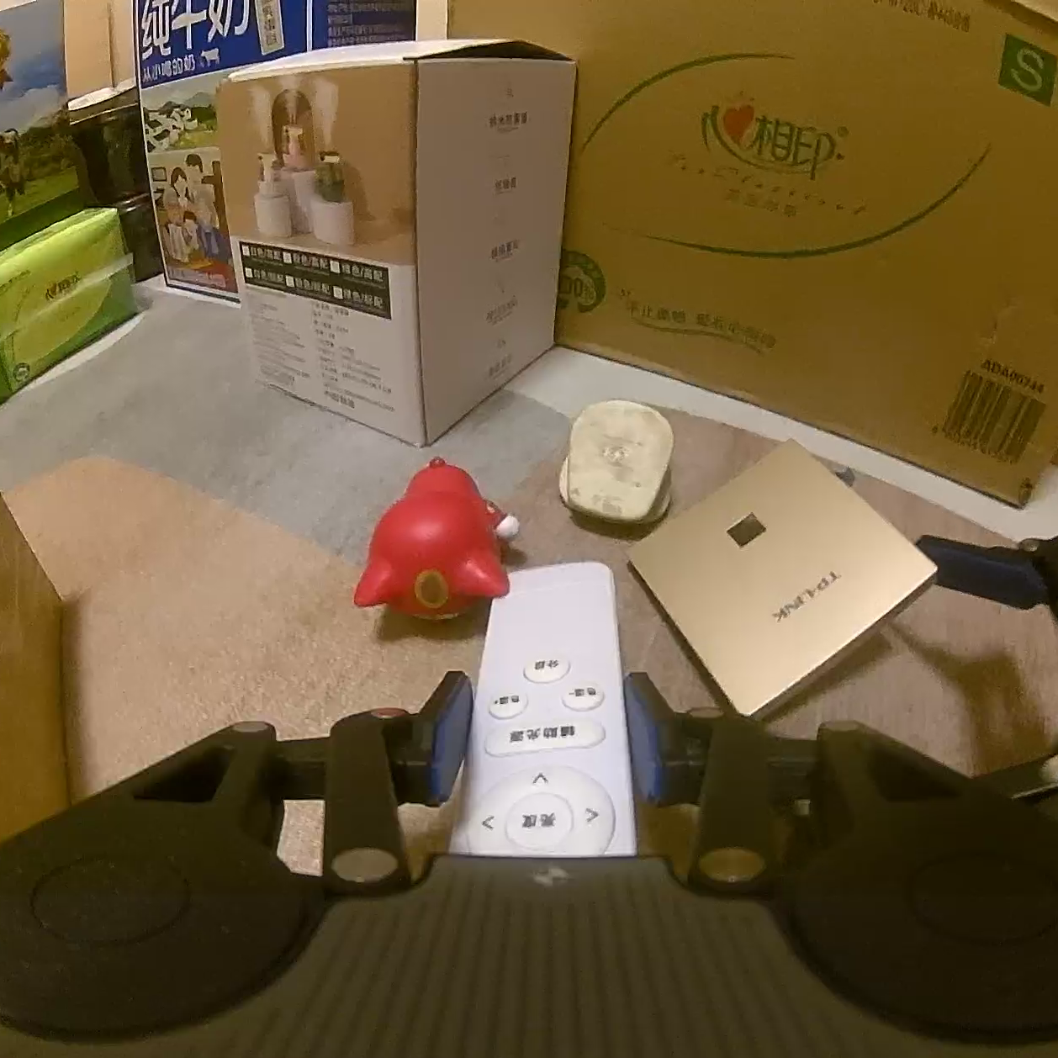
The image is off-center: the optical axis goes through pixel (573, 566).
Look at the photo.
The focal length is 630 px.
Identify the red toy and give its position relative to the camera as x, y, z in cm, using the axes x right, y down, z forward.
-3.6, 0.2, 20.1
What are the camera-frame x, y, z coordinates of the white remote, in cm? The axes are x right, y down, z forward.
0.0, 4.7, 12.4
